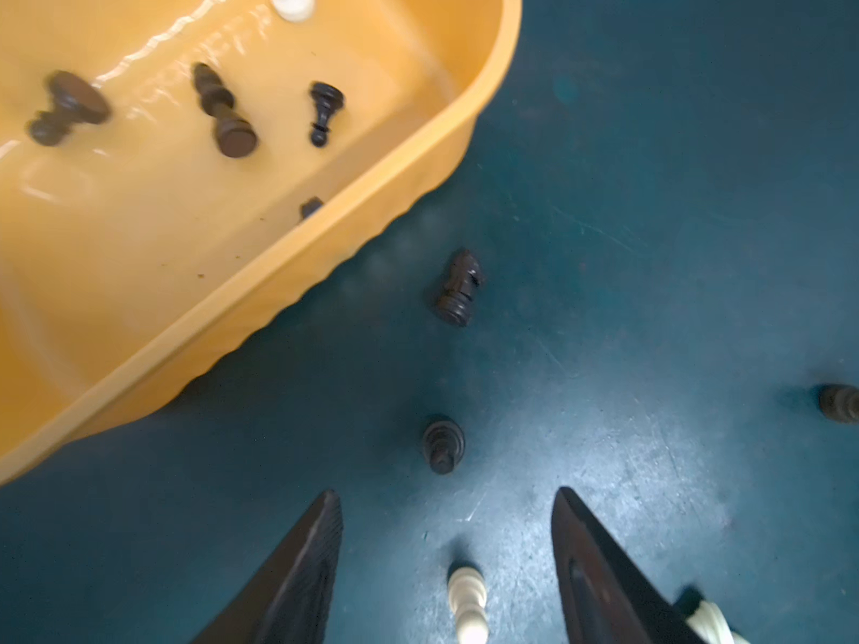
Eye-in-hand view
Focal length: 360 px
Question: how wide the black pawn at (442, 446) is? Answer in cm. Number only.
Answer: 1.8

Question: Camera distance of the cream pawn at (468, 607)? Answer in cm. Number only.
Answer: 13.3

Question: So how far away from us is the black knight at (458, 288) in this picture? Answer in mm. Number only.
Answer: 152

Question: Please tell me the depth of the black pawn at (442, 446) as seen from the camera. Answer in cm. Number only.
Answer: 14.6

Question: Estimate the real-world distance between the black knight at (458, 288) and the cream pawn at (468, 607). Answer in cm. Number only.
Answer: 11.3

